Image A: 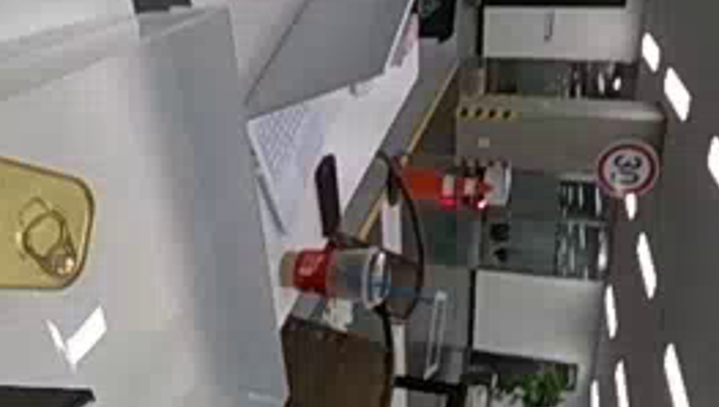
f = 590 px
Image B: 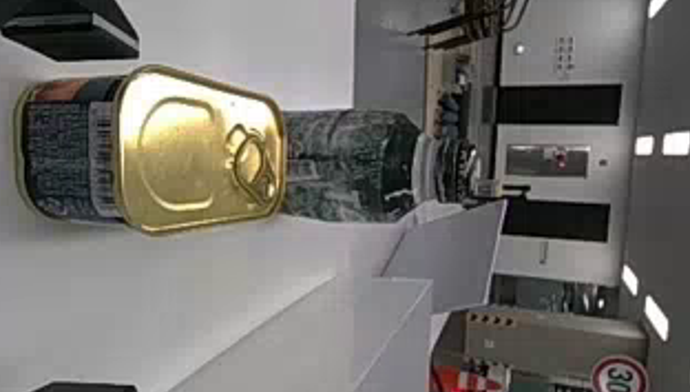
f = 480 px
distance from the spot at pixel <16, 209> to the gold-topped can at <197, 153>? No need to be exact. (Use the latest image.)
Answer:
Around 7 cm, point to point.
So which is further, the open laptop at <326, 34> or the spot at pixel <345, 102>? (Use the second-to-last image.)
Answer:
The spot at pixel <345, 102> is further.
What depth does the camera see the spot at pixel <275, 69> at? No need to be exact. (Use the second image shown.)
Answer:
The depth is 34 cm.
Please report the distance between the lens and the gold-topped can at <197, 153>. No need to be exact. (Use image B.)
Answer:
Maybe 18 cm.
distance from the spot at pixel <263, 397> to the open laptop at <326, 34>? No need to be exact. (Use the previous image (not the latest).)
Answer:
About 53 cm.
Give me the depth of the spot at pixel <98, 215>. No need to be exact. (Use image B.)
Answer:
That's 16 cm.
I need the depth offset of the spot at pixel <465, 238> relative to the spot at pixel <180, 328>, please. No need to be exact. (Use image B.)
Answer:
My estimate is 68 cm.
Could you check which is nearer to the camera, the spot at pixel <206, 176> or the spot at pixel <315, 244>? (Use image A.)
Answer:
The spot at pixel <206, 176>, I think.
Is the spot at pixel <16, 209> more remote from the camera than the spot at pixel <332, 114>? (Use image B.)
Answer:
No.
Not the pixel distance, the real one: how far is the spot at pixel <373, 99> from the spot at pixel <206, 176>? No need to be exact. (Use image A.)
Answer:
That's roughly 102 cm.
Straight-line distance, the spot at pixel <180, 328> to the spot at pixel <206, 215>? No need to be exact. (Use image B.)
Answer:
Around 10 cm, point to point.
